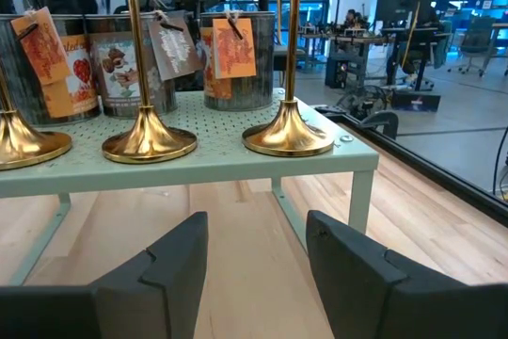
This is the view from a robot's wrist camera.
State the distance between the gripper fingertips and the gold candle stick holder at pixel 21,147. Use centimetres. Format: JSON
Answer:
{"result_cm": 17.8}
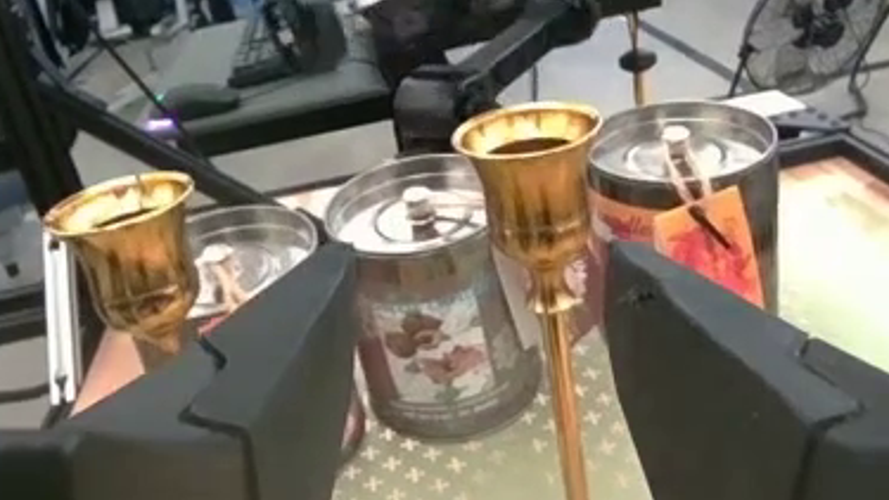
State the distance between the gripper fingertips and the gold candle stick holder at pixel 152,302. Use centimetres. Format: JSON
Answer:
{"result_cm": 8.4}
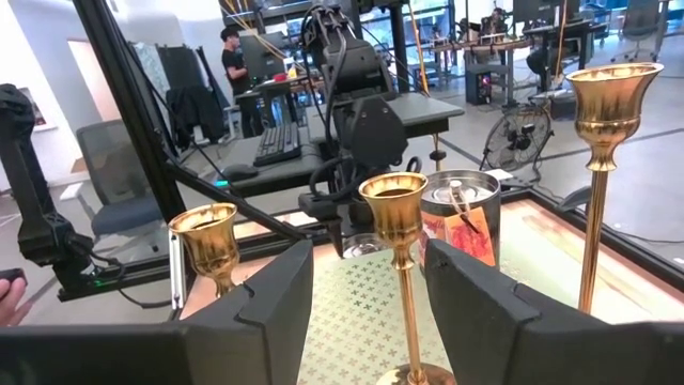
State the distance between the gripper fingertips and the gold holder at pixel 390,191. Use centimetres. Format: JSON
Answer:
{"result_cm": 6.4}
